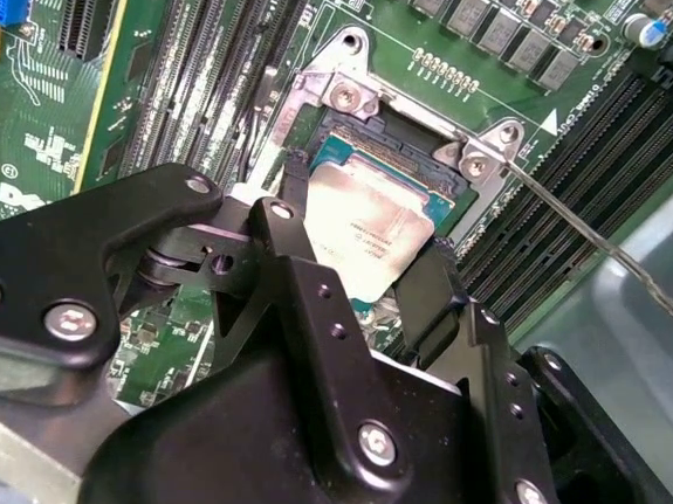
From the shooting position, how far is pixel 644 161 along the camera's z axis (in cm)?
14.8

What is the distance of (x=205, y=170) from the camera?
5.90 inches

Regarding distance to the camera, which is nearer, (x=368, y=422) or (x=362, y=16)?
(x=368, y=422)

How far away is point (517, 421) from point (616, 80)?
10.9 cm

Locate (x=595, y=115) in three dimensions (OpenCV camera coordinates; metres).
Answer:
(0.077, -0.041, 0.140)

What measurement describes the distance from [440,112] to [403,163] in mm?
19

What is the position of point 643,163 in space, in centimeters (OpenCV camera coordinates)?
(9.7, -2.8, 14.8)

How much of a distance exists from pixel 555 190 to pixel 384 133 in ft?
0.201

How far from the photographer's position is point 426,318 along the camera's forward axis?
133mm

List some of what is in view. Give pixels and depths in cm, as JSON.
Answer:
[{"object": "cpu", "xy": [368, 243], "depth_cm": 14.9}, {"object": "socket", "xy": [373, 136], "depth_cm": 14.2}, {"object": "lever", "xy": [597, 243], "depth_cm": 10.9}]

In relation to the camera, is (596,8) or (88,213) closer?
(88,213)

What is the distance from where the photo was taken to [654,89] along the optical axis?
0.136 metres

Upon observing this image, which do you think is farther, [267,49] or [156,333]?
[156,333]

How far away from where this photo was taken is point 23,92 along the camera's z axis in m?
0.137

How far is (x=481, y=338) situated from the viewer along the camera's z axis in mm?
107

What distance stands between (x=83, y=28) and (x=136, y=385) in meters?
0.155

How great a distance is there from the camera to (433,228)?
0.490 feet

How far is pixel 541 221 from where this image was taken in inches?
6.36
